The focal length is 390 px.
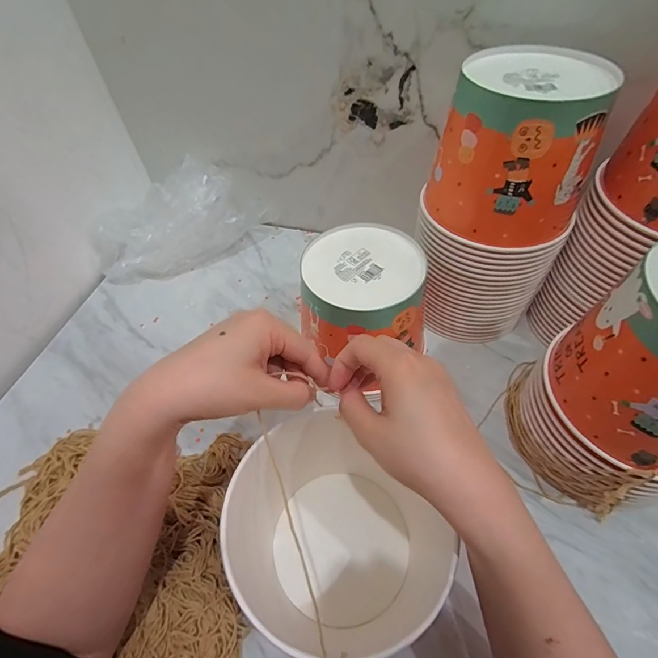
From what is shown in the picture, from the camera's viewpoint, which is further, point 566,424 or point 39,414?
point 39,414

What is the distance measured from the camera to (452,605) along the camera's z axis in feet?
1.141

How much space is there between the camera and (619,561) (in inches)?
14.29

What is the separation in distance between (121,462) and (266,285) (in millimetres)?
380

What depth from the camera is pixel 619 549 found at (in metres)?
0.367

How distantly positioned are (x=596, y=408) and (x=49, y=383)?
0.608 m

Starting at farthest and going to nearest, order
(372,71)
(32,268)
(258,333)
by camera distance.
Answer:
(32,268) > (372,71) > (258,333)

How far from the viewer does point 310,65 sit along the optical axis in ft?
1.563

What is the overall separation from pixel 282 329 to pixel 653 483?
1.072 ft

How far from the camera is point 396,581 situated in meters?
0.357

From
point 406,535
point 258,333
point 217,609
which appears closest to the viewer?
point 258,333

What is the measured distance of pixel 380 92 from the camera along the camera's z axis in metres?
0.473

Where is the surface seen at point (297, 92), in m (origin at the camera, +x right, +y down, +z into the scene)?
(-0.041, -0.307, 0.507)

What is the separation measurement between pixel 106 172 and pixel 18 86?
0.434 ft

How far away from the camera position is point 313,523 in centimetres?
38.8

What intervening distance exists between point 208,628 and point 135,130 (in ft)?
2.092

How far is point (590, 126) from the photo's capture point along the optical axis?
0.318m

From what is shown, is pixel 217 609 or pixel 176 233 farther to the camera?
pixel 176 233

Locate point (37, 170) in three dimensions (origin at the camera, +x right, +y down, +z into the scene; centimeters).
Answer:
(-37.2, -20.2, 49.8)

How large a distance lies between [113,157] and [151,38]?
168 millimetres

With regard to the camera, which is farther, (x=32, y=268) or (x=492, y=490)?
(x=32, y=268)

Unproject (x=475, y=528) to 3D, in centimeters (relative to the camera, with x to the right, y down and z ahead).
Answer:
(7.9, 10.8, 21.1)

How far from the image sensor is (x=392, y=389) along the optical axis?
9.76 inches
